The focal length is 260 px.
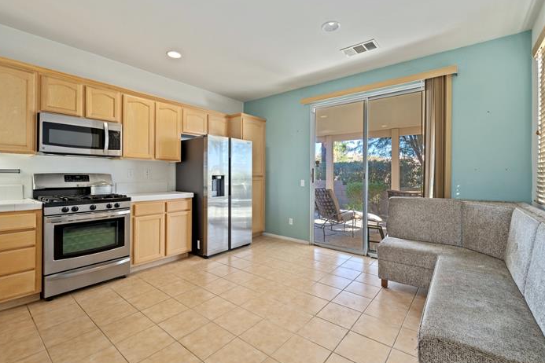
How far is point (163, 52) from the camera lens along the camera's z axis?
309 cm

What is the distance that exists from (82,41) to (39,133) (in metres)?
1.18

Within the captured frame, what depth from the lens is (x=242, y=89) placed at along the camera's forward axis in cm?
453

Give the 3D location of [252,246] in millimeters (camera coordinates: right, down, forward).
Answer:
(-353, 1094, 4310)

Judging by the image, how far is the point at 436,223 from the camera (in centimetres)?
277

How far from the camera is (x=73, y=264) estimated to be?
2.52 meters

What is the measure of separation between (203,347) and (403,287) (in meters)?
2.15

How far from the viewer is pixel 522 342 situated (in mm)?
1138

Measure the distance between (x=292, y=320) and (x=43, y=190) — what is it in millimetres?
2911

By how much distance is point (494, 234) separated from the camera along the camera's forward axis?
7.76 feet

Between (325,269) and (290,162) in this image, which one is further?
(290,162)

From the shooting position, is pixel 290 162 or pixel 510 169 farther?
pixel 290 162

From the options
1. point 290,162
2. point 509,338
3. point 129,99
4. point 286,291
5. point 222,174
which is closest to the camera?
point 509,338

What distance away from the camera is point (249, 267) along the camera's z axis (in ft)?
10.9

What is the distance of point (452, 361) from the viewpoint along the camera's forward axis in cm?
113

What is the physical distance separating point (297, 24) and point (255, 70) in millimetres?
1221

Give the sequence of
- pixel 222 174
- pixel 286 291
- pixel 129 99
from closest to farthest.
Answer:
pixel 286 291 → pixel 129 99 → pixel 222 174

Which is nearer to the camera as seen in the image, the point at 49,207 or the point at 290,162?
the point at 49,207

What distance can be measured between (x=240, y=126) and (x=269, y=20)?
210cm

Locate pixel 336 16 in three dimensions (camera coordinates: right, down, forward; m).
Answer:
(0.61, -1.56, 2.43)

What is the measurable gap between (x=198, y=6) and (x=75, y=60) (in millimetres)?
1850

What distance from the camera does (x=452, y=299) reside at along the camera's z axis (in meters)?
1.52

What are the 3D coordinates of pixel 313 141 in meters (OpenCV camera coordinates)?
(0.69, -0.68, 4.38)
